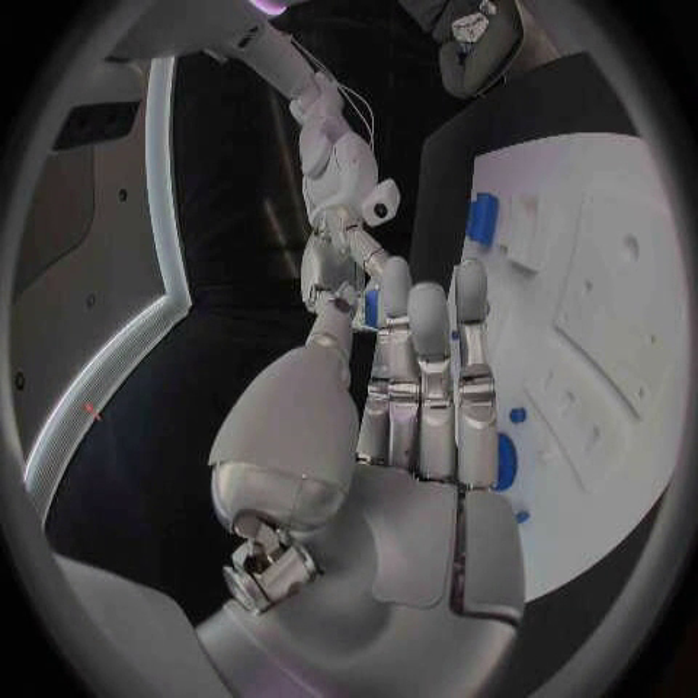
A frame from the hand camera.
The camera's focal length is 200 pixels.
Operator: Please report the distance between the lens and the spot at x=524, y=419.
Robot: Looks like 16 centimetres.
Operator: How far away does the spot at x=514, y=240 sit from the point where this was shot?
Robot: Around 16 centimetres.
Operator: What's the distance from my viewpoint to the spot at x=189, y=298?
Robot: About 131 centimetres.
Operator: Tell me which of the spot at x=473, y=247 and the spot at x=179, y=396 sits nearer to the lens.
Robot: Pretty sure it's the spot at x=473, y=247.
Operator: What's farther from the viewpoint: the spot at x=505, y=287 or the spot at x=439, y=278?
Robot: It would be the spot at x=439, y=278.
